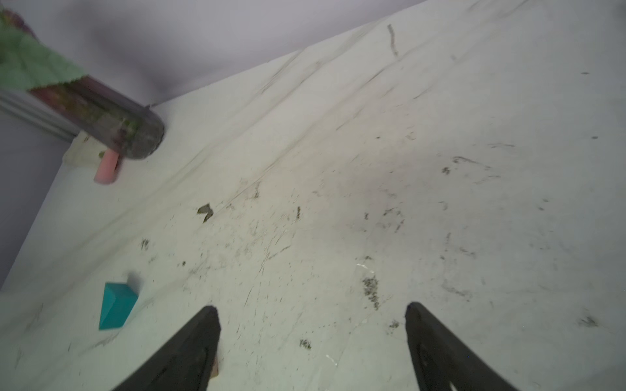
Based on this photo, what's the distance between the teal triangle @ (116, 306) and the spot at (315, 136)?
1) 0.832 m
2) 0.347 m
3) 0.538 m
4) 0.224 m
2
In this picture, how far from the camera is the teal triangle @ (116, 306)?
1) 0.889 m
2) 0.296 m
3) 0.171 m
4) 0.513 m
2
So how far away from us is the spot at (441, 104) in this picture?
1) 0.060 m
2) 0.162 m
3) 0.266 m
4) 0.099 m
3
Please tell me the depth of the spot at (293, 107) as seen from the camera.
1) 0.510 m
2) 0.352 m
2
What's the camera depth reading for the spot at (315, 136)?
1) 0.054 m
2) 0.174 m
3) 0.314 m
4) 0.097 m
3
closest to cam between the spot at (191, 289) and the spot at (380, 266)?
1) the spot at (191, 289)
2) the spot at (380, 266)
2
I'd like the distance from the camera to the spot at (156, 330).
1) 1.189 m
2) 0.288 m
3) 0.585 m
2
